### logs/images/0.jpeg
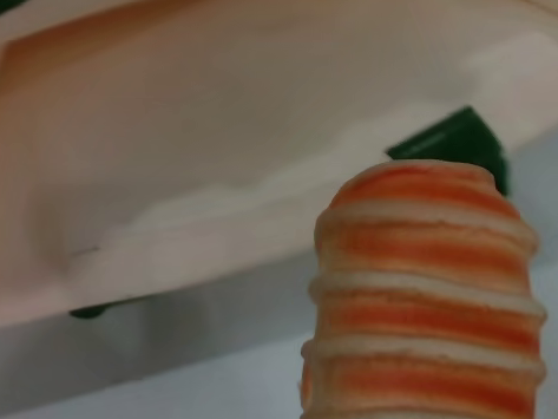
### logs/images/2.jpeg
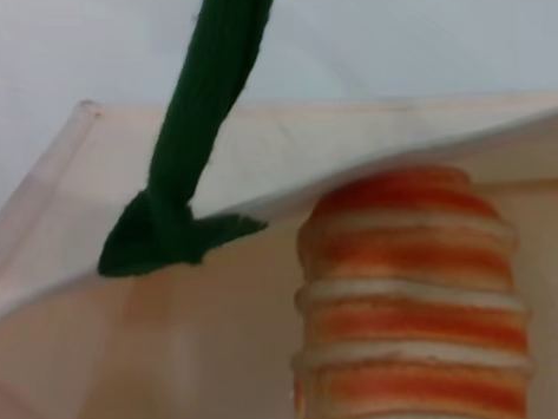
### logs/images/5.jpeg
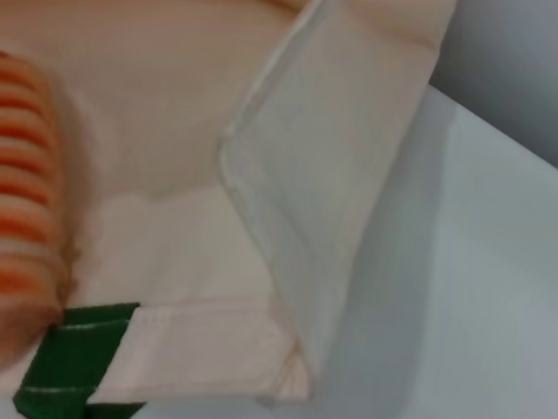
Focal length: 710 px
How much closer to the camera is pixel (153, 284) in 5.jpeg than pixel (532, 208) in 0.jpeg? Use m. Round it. 0.08 m
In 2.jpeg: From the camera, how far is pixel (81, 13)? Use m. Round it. 0.48 m
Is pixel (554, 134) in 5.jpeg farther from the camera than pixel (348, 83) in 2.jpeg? no
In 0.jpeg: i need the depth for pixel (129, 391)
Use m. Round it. 0.32 m
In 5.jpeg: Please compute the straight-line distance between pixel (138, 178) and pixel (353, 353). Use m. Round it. 0.12 m
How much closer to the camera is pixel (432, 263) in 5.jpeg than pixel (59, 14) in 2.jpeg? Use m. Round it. 0.18 m
